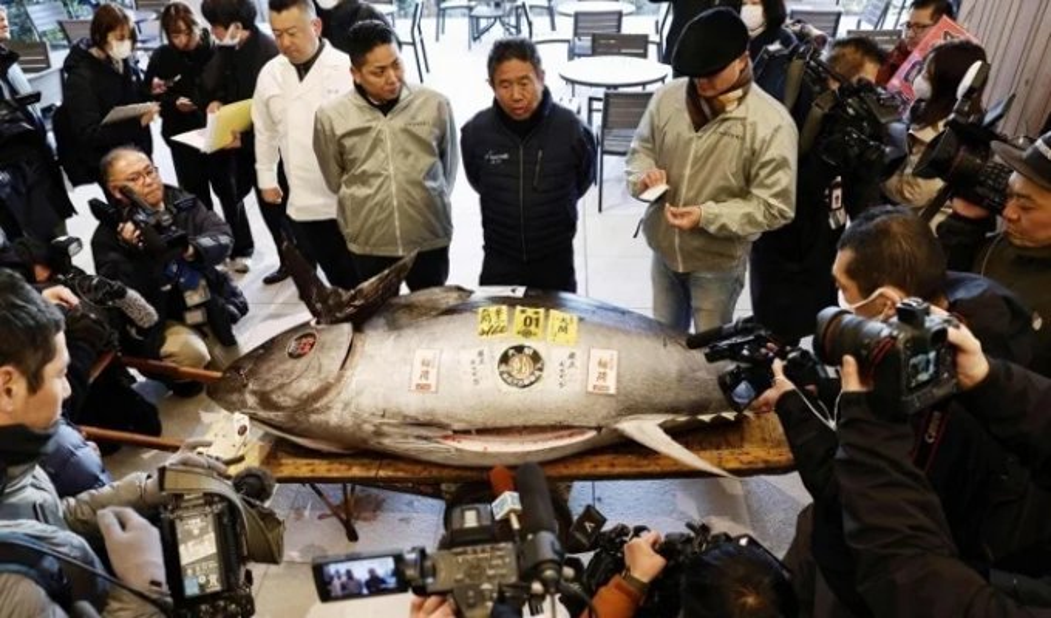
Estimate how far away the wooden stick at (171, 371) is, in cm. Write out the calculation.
Endpoints: (120, 359), (220, 378)
True size ≈ 39.4 cm
Apparent size = sqrt((220 - 120)^2 + (378 - 359)^2) = 102 px
Focal length ≈ 780 px
Distance from the camera = focal length * true size / apparent size = 780 * 39.4 / 102 = 301.3 cm
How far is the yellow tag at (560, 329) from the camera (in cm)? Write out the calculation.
Endpoints: (562, 311), (562, 345)
True size ≈ 10.5 cm
Apparent size = 345 - 311 = 34 px
Distance from the camera = focal length * true size / apparent size = 780 * 10.5 / 34 = 240.9 cm
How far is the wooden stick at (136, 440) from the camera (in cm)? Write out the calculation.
Endpoints: (81, 432), (181, 447)
True size ≈ 34.6 cm
Apparent size = sqrt((181 - 81)^2 + (447 - 432)^2) = 101 px
Distance from the camera = focal length * true size / apparent size = 780 * 34.6 / 101 = 267.2 cm
